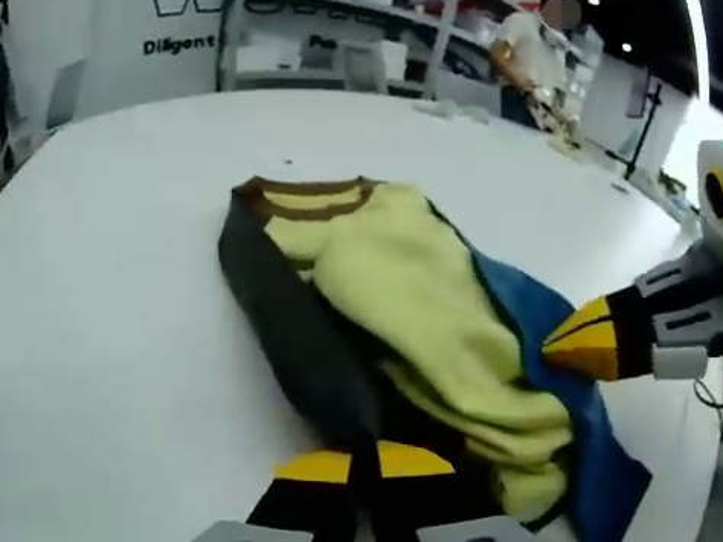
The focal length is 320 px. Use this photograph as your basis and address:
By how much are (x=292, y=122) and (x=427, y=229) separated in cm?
45.0

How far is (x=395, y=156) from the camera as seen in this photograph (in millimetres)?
472

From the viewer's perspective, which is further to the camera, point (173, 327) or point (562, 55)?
point (562, 55)

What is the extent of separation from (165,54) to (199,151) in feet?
7.08

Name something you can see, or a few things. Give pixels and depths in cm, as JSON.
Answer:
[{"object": "garment", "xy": [398, 336], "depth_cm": 12.7}, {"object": "white table", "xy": [95, 327], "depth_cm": 15.6}]

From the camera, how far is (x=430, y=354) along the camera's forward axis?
12.5 centimetres

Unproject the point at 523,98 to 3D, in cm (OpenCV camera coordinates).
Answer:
(80.5, -88.1, 131.1)

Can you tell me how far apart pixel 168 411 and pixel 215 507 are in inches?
2.20

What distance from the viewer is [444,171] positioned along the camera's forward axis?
0.47 metres

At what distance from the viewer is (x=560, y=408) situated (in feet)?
0.39

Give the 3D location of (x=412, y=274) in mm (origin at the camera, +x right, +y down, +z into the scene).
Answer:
(27, 1, 168)

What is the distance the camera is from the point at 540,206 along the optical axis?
45.6cm

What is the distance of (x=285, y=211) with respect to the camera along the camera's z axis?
280 mm

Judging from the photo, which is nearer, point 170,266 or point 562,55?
point 170,266

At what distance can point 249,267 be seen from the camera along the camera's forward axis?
177mm

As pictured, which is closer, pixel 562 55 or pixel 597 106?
pixel 562 55

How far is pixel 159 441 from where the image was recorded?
0.12 m

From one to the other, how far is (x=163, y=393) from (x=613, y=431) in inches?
11.65
